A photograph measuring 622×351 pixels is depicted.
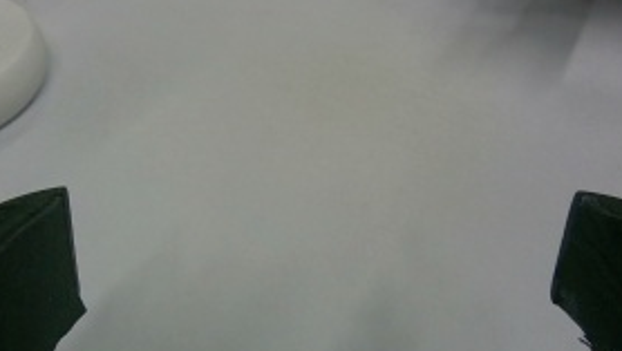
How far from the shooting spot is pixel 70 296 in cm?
8.1

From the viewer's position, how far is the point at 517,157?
0.264 m

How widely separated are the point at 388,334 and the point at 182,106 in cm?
16.3

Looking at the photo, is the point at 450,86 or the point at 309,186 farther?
the point at 450,86

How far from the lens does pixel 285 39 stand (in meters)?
0.321

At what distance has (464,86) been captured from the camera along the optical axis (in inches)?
11.90

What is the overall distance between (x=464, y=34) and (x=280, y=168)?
0.180 meters

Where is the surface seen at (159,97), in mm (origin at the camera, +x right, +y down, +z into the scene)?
(-86, -44, 271)

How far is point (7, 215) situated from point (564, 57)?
345mm

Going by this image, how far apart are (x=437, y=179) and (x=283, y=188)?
0.077 meters

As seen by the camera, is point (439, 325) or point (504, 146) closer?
point (439, 325)

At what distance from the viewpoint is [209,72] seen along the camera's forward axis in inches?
11.40

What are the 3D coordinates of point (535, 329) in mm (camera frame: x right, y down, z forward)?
(88, 61, 197)

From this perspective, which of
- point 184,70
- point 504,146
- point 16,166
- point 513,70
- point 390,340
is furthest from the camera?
point 513,70

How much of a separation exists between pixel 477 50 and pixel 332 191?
16.3 cm

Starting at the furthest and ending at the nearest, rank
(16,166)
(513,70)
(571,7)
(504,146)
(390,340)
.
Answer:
(571,7)
(513,70)
(504,146)
(16,166)
(390,340)

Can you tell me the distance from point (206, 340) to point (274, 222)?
2.43 inches

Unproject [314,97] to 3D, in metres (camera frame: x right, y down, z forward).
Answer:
(0.001, -0.045, 0.283)

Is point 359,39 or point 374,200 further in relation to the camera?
point 359,39

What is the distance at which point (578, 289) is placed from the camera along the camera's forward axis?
85mm

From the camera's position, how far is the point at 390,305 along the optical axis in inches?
7.79

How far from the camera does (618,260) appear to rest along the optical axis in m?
0.077

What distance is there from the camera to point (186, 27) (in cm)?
32.1
